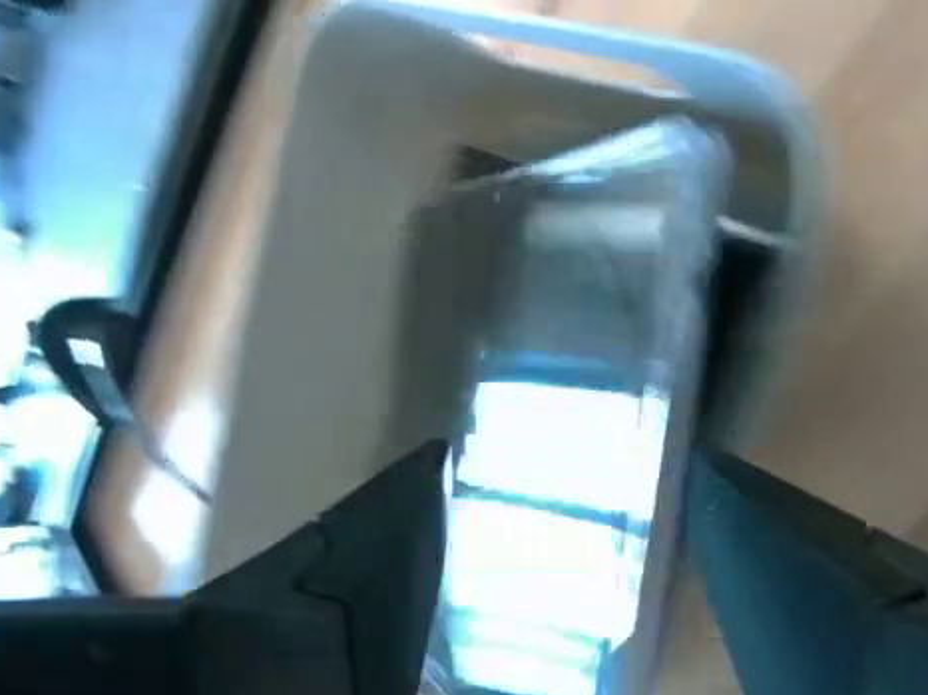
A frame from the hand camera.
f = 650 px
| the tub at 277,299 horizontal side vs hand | Left. |
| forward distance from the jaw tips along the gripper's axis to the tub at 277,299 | 9.6 cm. |
